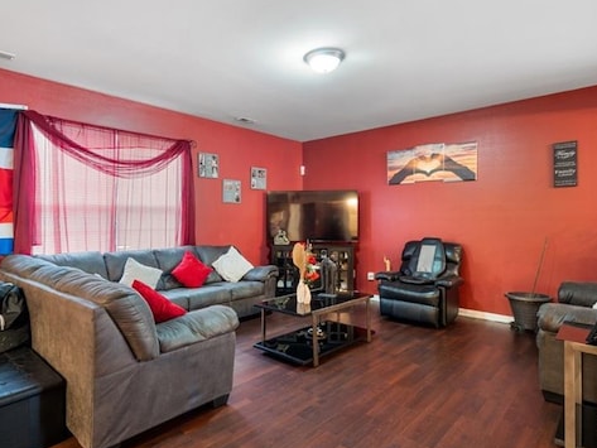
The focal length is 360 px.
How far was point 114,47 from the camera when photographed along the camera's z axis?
285cm

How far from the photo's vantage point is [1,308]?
7.43 feet

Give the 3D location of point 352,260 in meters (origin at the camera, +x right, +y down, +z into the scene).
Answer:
(0.80, 0.56, 5.64)

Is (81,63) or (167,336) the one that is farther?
(81,63)

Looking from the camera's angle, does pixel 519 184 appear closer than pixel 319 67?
No

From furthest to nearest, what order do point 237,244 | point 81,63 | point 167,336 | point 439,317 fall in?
point 237,244, point 439,317, point 81,63, point 167,336

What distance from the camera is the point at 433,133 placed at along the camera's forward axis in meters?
5.29

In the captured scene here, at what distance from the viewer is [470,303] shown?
5050 millimetres

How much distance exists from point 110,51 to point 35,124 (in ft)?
4.00

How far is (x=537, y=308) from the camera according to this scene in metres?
4.28

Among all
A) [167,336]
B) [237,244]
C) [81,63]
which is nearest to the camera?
[167,336]

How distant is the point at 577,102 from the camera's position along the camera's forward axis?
14.1 ft

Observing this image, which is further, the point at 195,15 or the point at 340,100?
the point at 340,100

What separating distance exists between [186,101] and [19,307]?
2931 millimetres

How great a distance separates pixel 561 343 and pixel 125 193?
170 inches

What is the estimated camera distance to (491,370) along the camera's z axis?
3.26 metres

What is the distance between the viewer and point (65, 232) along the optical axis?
3.66m

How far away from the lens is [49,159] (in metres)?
3.51

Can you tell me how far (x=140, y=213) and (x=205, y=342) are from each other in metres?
2.63

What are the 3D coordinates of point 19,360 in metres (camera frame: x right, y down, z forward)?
(-1.77, 0.86, 2.13)

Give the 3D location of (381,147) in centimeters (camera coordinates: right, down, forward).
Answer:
(127, -121, 580)

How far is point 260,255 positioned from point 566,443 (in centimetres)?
449

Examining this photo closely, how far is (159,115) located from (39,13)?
7.23 feet
